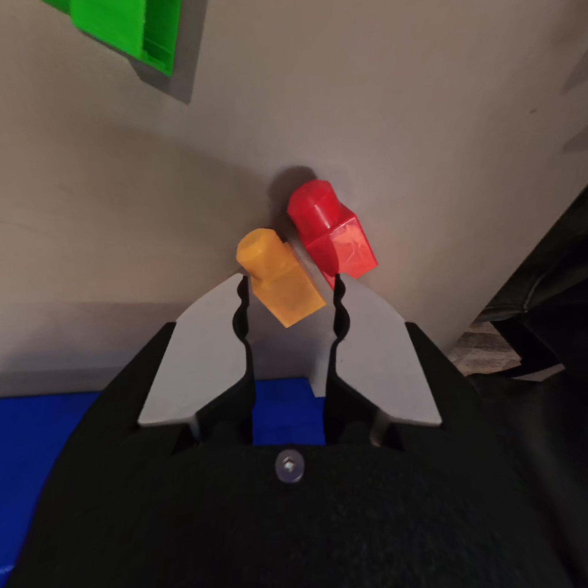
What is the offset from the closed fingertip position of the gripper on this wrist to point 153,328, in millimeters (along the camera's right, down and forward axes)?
(-101, 35, 36)

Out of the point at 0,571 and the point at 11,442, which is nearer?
the point at 0,571

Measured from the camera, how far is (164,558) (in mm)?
38

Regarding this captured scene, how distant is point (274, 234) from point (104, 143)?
87 millimetres

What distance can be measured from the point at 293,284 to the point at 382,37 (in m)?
0.123

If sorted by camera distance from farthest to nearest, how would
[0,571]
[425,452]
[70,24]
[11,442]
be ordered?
[11,442] → [0,571] → [70,24] → [425,452]

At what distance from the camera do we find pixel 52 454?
0.156 meters

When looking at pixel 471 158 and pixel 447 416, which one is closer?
pixel 447 416

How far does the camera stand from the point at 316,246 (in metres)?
0.133

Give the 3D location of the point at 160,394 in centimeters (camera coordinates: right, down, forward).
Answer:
(-3.6, 2.7, 6.7)

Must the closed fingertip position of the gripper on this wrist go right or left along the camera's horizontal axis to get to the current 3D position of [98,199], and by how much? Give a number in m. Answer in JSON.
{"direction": "left", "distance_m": 0.099}

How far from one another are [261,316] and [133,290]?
0.289 feet

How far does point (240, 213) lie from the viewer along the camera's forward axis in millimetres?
145

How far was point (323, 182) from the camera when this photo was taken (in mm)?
126

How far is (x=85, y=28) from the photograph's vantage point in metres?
0.074

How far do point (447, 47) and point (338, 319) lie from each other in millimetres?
142

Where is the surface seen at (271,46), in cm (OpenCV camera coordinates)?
(-1.0, -10.7, 10.6)

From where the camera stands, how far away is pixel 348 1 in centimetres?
10.4

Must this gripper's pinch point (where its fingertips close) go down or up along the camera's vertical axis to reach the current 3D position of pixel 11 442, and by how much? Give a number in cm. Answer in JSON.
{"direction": "down", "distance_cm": 10.5}

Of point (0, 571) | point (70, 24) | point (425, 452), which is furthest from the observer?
point (0, 571)

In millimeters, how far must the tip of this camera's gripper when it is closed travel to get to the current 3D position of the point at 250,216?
44

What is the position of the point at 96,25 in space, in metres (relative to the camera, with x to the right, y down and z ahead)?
(-0.059, -0.080, 0.073)

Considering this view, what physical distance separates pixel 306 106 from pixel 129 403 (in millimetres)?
142

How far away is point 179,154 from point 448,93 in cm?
14.4

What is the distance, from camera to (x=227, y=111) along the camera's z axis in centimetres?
11.6

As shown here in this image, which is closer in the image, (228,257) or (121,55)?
(121,55)

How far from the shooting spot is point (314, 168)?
13.9 centimetres
